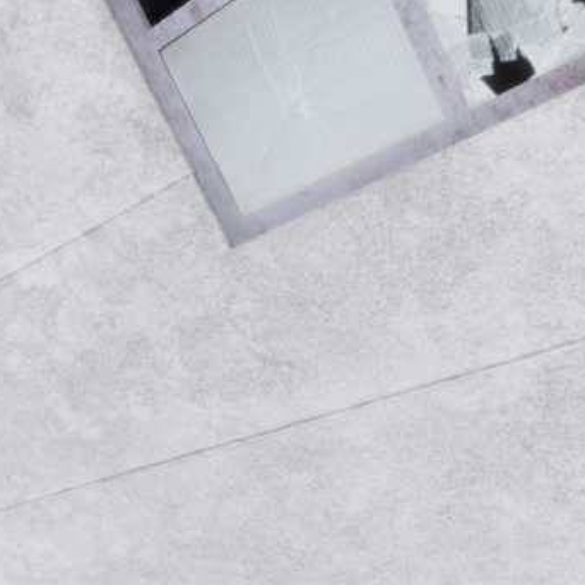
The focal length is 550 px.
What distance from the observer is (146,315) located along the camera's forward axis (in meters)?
2.88

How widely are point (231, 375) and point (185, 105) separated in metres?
1.39

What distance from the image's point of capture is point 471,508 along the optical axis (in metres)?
2.84

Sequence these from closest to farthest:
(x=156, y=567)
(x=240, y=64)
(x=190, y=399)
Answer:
(x=190, y=399) < (x=156, y=567) < (x=240, y=64)

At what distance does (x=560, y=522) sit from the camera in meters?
2.76

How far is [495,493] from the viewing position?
2784 millimetres

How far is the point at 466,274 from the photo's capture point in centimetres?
248

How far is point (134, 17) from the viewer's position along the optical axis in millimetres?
2449

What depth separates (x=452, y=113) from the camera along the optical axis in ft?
7.67

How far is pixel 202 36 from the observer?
12.0 m

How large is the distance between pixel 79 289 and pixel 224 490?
1.40 metres

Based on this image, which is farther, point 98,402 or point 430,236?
point 98,402

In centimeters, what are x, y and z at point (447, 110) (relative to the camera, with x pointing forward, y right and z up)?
(234, 62, 76)

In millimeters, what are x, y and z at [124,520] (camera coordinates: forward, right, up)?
(3385, -1073, -1426)

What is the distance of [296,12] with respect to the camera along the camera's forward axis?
13333 mm

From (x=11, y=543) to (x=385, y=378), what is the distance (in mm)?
2937

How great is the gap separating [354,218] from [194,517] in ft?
6.63

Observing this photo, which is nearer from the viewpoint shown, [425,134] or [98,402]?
[425,134]

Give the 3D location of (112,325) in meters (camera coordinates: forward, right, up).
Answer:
(2.95, -1.01, -0.18)

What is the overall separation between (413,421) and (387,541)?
728 millimetres

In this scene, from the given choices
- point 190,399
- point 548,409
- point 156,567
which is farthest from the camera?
point 156,567

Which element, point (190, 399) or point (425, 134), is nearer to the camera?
point (425, 134)

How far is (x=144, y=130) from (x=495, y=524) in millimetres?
2544
